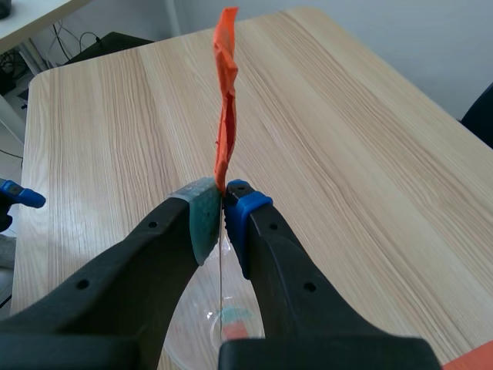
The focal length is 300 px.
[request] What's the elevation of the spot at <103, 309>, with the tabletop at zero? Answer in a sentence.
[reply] Its height is 25.1 centimeters.
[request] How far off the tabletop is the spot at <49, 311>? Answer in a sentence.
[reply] It's 25.7 centimeters up.
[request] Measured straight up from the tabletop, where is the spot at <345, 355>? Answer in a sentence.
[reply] Its height is 26.3 centimeters.
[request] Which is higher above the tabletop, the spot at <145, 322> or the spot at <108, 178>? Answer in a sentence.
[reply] The spot at <145, 322> is higher.
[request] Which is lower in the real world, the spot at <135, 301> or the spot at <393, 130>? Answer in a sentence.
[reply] It's the spot at <393, 130>.
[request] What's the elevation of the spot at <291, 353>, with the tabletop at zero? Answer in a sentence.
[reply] Its height is 26.4 centimeters.
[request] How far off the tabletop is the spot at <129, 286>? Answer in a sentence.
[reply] Its height is 24.4 centimeters.
